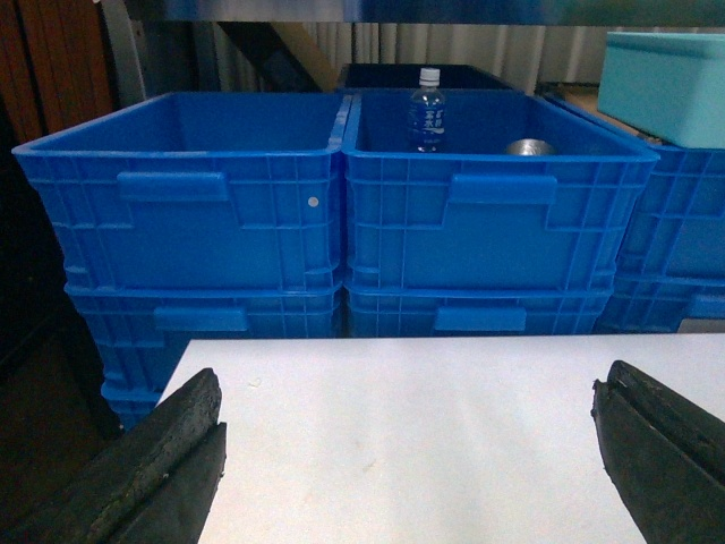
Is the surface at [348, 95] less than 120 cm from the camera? Yes
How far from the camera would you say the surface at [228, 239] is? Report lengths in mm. 473 mm
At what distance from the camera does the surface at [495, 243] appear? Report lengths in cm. 48.8 cm
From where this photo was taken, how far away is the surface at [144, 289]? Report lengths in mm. 503 mm
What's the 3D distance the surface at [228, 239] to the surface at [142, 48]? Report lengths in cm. 47.6 cm
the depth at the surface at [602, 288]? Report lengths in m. 0.524 m
